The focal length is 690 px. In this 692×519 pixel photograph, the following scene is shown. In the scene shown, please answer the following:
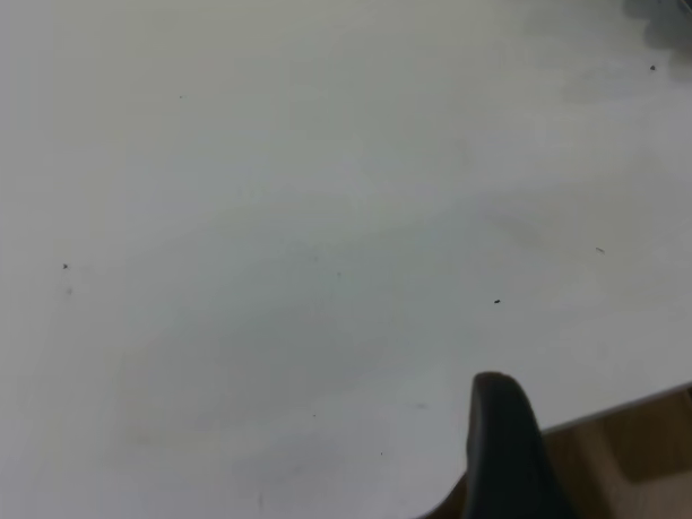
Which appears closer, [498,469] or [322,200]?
[498,469]

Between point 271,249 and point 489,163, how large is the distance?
5.97 inches

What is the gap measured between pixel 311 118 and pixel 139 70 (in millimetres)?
121

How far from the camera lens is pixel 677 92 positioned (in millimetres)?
475

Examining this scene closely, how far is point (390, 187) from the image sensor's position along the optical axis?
0.432 meters

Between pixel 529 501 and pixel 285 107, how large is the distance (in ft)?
1.325

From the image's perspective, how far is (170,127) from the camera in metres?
0.448

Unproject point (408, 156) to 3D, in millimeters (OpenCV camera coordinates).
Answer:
(40, -66, 446)

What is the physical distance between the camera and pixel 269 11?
507 millimetres

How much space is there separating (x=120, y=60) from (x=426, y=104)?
0.689 ft

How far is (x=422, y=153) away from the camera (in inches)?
17.65

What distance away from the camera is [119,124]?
444 mm

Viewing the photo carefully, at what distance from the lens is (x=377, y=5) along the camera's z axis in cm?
51.4

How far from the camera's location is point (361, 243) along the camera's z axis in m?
0.409

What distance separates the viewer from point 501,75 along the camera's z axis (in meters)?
0.483

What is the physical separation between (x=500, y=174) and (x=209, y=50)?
21.8 centimetres

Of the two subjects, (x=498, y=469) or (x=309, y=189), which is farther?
(x=309, y=189)

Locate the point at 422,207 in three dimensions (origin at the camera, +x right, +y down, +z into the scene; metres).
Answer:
(0.047, -0.032, 0.424)

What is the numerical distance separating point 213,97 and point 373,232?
14.8 cm

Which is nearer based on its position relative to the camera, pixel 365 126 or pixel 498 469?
pixel 498 469

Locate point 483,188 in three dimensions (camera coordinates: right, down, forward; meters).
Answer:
(0.086, -0.045, 0.434)
